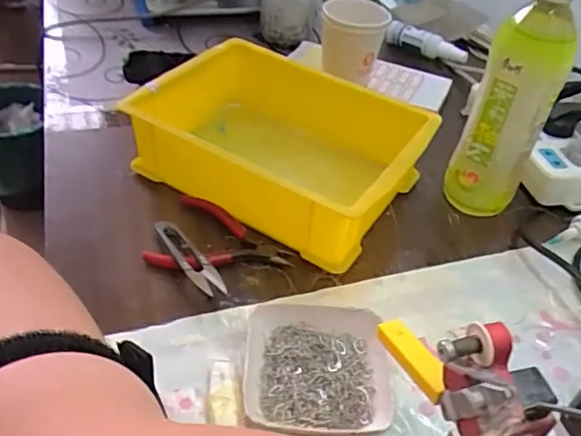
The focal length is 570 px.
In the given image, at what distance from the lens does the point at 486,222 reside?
551 millimetres

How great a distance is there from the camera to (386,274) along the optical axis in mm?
479

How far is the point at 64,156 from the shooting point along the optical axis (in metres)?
0.56

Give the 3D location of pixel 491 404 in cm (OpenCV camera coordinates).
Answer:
(8.3, 7.7, 23.5)

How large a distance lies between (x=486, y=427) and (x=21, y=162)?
47.97 inches

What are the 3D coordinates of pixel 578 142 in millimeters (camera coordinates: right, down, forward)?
(276, -73, 546)

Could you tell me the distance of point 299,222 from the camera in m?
0.46

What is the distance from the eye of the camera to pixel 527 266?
501 millimetres

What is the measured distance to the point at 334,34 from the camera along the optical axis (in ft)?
2.08

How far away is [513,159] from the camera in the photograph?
50.9 centimetres

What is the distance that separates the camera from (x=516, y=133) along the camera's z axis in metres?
0.49

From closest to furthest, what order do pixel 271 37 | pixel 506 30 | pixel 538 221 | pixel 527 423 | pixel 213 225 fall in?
pixel 527 423
pixel 506 30
pixel 213 225
pixel 538 221
pixel 271 37

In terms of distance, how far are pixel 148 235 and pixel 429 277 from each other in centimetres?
24.3

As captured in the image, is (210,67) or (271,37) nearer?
(210,67)

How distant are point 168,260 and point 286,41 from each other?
0.43 metres

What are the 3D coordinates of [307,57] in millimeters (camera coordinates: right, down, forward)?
(21, -207, 738)

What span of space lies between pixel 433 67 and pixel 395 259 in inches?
15.11

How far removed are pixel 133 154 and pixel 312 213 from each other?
22.5 centimetres

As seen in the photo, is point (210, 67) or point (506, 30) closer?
point (506, 30)

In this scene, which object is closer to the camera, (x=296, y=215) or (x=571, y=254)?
(x=296, y=215)

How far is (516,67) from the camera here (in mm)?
446

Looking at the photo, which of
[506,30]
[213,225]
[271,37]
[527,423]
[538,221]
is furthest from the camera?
[271,37]
